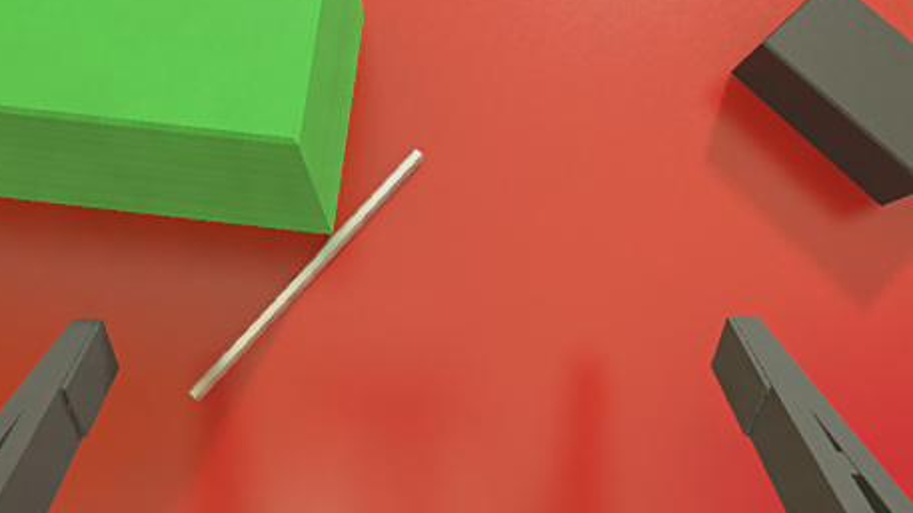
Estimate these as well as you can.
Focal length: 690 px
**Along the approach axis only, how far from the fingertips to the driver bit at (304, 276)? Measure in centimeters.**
The forward offset of the driver bit at (304, 276) from the gripper's fingertips along the gripper's axis is 4.0 centimeters.

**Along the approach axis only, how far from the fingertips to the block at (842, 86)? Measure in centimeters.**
The forward offset of the block at (842, 86) from the gripper's fingertips along the gripper's axis is 6.5 centimeters.

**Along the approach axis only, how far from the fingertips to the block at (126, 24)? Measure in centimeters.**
The forward offset of the block at (126, 24) from the gripper's fingertips along the gripper's axis is 2.4 centimeters.

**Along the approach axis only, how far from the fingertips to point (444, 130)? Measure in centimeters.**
The forward offset of point (444, 130) from the gripper's fingertips along the gripper's axis is 7.1 centimeters.

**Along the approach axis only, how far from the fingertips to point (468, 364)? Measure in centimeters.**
The forward offset of point (468, 364) from the gripper's fingertips along the gripper's axis is 2.8 centimeters.

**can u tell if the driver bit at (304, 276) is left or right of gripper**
In this image, the driver bit at (304, 276) sits on the gripper's left.

